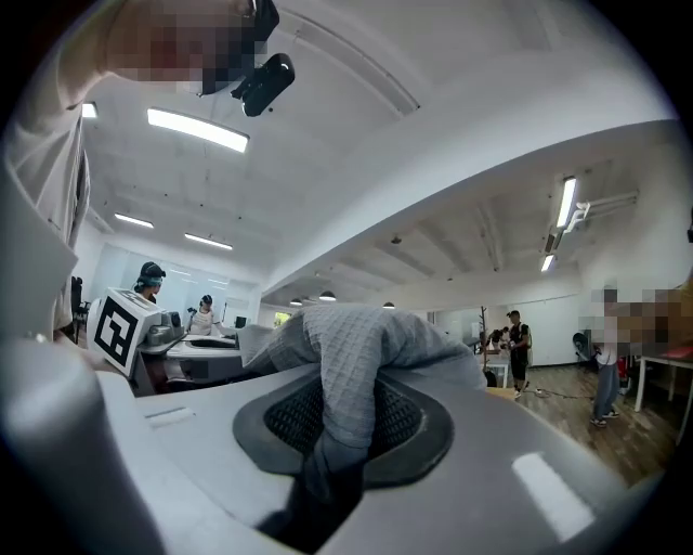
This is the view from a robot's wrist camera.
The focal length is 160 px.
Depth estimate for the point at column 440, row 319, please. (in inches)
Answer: 272.7 inches
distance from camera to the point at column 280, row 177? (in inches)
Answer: 107.4 inches
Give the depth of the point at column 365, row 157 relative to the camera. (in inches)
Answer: 74.8 inches
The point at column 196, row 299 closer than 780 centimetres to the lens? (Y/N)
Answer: Y
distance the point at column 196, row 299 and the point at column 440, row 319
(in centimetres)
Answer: 961.5 centimetres
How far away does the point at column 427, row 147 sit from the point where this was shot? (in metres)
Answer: 1.131 metres
